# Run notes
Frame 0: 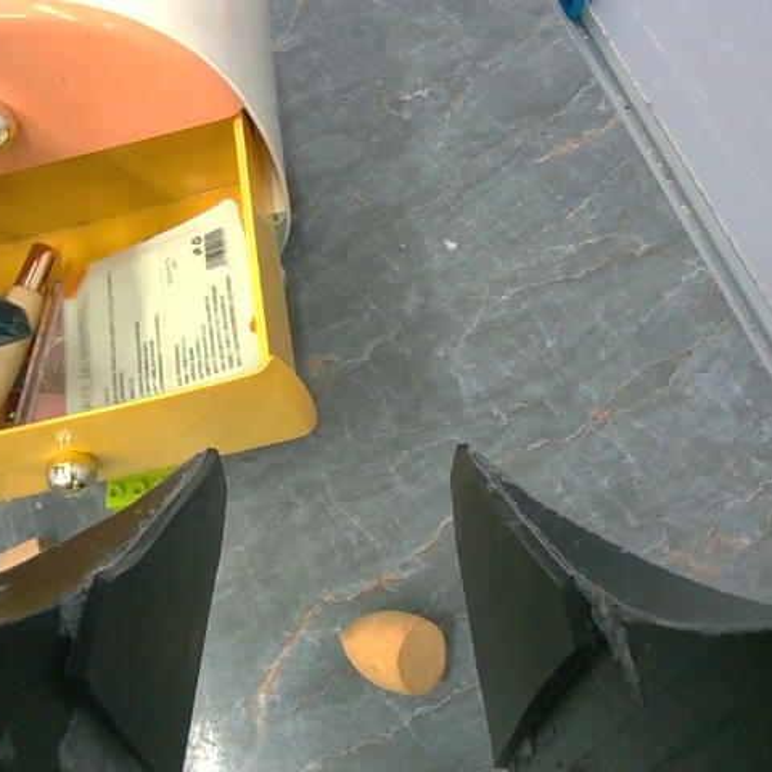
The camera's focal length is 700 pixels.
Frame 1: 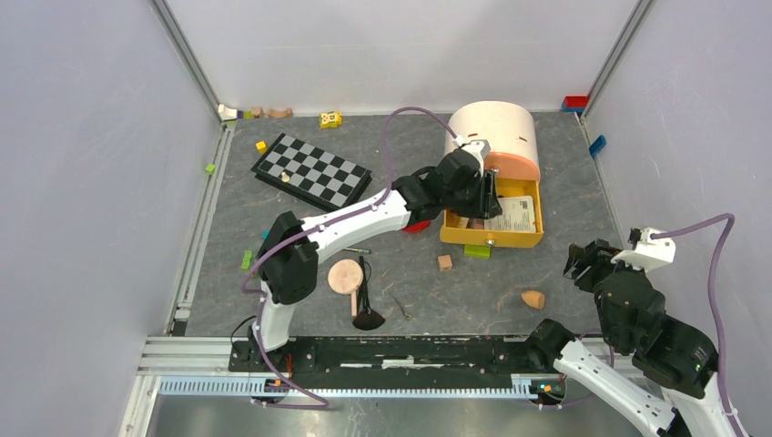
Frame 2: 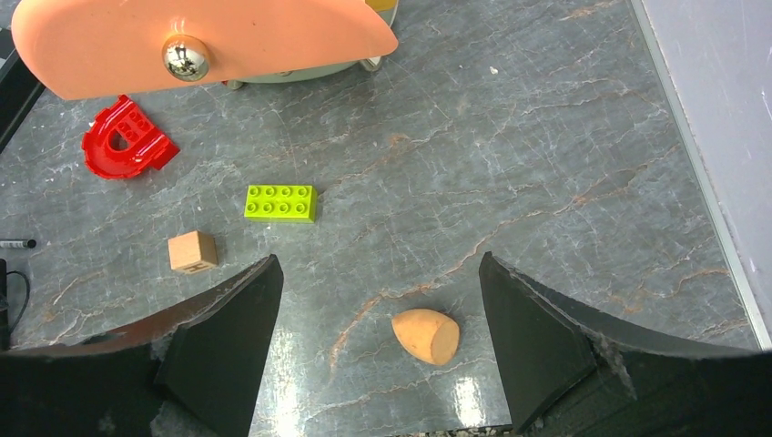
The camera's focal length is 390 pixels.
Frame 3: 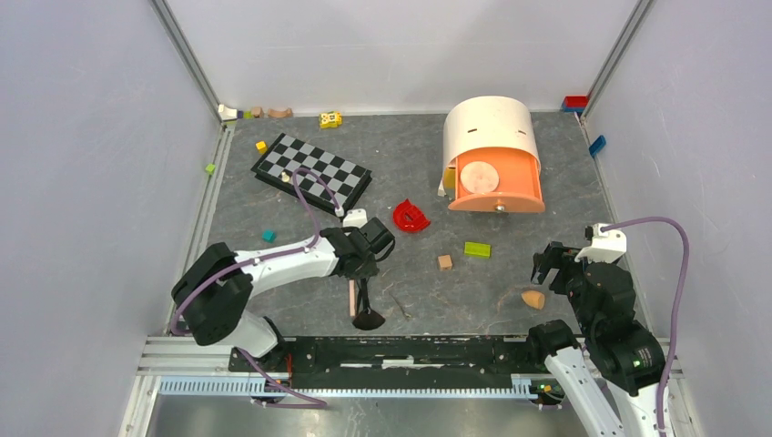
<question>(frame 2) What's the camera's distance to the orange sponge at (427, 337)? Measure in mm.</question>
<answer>The camera is separated from the orange sponge at (427, 337) by 299 mm.</answer>
